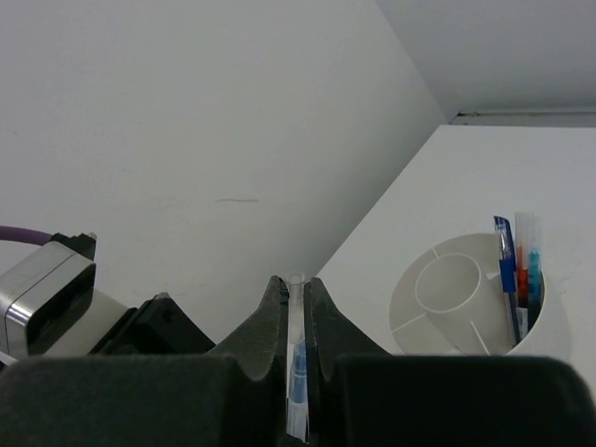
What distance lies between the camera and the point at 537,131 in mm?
572

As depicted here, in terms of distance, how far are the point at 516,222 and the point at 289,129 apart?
450 mm

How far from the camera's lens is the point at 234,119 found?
658 millimetres

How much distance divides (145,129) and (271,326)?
580mm

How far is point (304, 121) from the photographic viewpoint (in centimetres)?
71.1

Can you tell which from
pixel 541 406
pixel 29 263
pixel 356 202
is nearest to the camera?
pixel 541 406

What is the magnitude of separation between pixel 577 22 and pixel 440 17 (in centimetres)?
20.7

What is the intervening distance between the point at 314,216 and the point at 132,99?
367mm

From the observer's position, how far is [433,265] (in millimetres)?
379

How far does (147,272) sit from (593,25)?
709mm

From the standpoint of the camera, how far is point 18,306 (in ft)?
0.529

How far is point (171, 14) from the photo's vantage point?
584 mm

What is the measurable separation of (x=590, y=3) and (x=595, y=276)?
0.328m

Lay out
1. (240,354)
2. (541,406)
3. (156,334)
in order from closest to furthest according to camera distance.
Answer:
1. (541,406)
2. (240,354)
3. (156,334)

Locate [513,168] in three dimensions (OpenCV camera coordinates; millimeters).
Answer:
(301, -76, 553)

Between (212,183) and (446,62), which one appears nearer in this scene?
(212,183)

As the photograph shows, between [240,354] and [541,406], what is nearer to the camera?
[541,406]

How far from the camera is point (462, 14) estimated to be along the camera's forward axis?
1.994 feet

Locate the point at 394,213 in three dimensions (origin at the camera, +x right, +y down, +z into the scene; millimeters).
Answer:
(158, -16, 658)

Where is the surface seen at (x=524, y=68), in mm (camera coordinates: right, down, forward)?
(347, -237, 606)

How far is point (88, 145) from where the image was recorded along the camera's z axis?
1.896 ft

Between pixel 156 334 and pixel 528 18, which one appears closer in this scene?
pixel 156 334

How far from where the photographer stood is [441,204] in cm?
60.1
